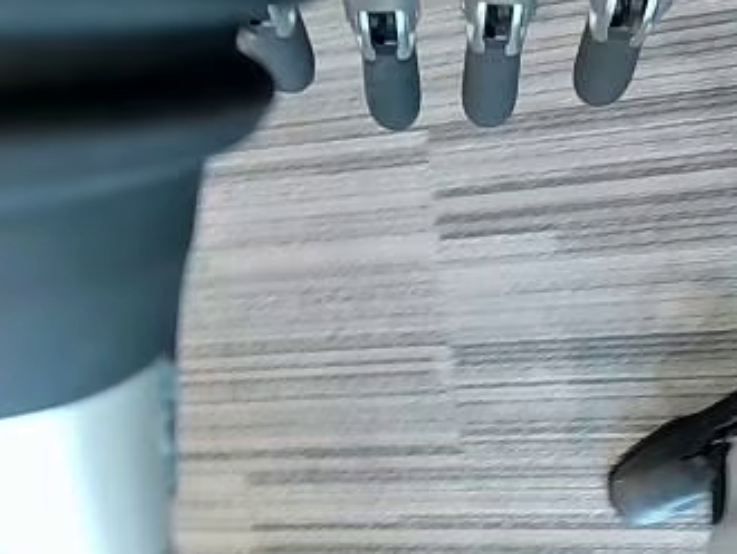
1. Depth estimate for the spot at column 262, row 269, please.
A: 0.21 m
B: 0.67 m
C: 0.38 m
B
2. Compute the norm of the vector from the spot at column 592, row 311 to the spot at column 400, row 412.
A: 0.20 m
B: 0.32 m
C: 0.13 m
A
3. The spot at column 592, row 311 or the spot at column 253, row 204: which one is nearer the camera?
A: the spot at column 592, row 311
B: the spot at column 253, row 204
A
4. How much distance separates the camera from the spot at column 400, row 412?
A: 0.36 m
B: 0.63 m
B
